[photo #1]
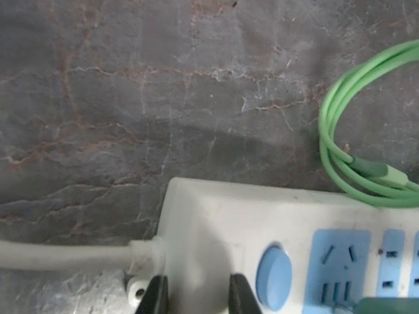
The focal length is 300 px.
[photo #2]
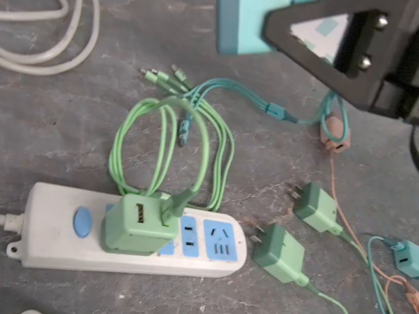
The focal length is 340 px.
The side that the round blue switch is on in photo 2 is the left.
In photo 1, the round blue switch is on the right.
